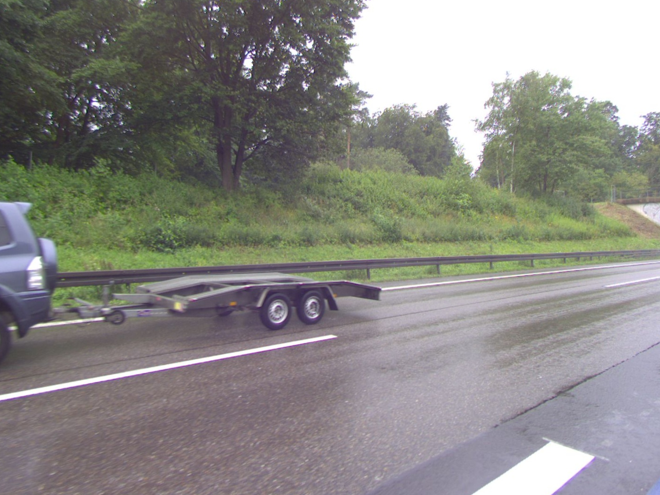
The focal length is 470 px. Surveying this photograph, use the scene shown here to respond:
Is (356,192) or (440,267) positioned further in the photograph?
(356,192)

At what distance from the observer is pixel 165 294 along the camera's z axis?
292 inches

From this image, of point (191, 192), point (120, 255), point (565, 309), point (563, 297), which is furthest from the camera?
point (191, 192)

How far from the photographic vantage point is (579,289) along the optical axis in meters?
13.6

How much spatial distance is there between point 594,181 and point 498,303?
2926 inches

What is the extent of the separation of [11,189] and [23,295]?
9562 millimetres

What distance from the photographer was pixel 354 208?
23.5m

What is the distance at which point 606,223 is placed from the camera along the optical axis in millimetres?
39813

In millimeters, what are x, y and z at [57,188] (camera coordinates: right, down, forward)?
(-8971, -1889, 14966)

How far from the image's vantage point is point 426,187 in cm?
2935

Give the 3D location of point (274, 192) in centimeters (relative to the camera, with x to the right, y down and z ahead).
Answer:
(-264, -253, 2196)

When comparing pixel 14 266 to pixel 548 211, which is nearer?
pixel 14 266

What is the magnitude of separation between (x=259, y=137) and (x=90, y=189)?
1392 cm

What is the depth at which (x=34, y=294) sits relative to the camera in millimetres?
5332

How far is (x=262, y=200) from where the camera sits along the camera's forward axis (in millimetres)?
22096

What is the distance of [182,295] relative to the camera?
803 centimetres

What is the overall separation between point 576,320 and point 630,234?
1554 inches

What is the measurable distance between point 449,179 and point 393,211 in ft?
27.1

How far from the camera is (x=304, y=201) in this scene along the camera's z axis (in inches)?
898

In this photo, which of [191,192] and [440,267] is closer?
[191,192]

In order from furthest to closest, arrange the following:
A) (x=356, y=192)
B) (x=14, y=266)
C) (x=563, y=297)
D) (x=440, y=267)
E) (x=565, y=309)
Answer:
(x=356, y=192)
(x=440, y=267)
(x=563, y=297)
(x=565, y=309)
(x=14, y=266)

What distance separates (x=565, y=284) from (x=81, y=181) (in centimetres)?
1645

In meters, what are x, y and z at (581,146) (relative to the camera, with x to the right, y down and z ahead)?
(21.81, -8.42, 41.11)
